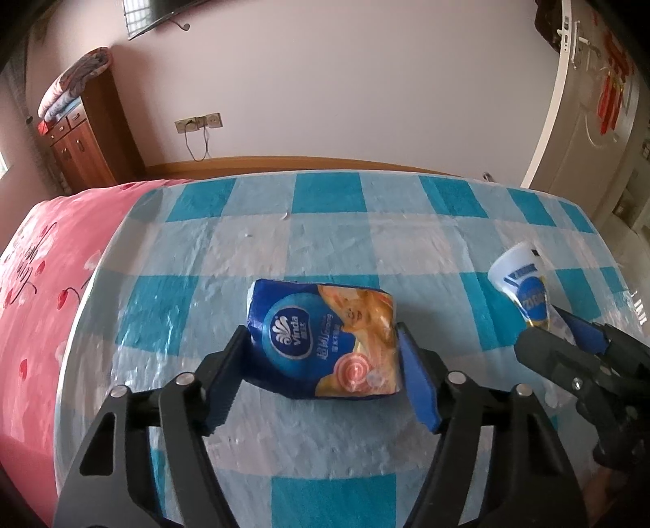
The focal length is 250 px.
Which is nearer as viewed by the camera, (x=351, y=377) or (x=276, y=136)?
(x=351, y=377)

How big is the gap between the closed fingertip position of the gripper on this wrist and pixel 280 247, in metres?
0.06

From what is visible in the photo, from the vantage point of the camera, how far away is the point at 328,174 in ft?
0.70

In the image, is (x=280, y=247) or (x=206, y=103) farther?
(x=206, y=103)

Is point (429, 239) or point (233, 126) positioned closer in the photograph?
point (429, 239)

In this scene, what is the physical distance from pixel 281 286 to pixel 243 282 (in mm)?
40

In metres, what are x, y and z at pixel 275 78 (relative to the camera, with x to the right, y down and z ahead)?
(-0.219, -0.883, 0.926)

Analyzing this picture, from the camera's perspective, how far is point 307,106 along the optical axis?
1.03 meters

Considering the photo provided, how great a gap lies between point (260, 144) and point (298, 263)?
4.314 ft

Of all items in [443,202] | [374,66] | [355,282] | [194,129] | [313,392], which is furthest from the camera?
[194,129]

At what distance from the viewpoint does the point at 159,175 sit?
1.43m

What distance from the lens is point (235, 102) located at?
1045 mm

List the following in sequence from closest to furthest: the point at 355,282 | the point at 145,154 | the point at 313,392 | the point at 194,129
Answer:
1. the point at 313,392
2. the point at 355,282
3. the point at 194,129
4. the point at 145,154

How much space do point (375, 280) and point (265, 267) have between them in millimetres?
67

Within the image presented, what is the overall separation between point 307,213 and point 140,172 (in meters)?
1.94

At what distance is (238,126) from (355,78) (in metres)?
0.67

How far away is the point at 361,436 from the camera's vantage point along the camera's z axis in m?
0.09

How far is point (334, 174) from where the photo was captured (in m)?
0.21

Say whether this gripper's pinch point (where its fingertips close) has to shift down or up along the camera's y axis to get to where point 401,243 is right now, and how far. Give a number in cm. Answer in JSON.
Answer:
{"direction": "up", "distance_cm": 4.9}

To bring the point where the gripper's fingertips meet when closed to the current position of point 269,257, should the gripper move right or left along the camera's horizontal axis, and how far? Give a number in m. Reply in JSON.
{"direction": "left", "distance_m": 0.033}

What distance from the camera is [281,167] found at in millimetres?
1339

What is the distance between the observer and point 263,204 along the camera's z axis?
7.43 inches

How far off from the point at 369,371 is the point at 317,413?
33 millimetres

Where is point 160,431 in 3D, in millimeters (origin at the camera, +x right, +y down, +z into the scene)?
(-84, 87, 88)

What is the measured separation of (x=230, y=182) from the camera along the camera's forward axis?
21.1cm

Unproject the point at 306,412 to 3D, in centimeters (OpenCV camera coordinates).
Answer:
(-0.7, 6.8, 10.0)

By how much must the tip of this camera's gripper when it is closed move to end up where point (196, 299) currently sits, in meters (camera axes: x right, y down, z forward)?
(-0.076, -0.014, 0.007)
